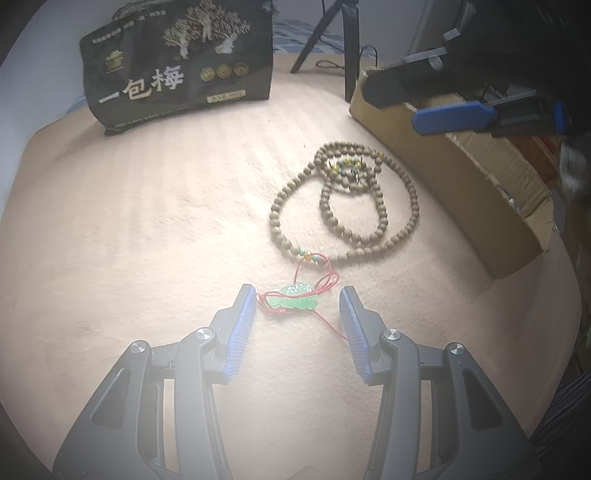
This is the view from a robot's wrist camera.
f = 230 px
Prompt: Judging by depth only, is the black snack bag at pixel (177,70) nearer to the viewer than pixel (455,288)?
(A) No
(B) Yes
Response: (A)

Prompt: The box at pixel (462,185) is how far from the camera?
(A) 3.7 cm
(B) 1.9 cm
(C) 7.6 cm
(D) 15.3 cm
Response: (D)

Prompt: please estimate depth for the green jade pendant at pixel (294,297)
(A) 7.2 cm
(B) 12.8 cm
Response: (B)

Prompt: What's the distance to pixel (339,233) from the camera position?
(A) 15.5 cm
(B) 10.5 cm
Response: (A)

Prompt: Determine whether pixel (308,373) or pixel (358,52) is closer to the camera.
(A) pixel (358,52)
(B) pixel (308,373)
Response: (B)

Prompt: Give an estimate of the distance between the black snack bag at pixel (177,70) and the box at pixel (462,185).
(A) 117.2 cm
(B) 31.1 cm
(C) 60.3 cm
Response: (B)

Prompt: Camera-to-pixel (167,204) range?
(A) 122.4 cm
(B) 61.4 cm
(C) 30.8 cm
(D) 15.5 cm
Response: (D)

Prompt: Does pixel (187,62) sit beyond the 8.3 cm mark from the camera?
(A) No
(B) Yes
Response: (B)

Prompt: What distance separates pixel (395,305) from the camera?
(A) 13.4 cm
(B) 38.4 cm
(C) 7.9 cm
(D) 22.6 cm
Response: (A)

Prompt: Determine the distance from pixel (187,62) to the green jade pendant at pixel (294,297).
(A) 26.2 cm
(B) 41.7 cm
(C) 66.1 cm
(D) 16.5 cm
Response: (A)

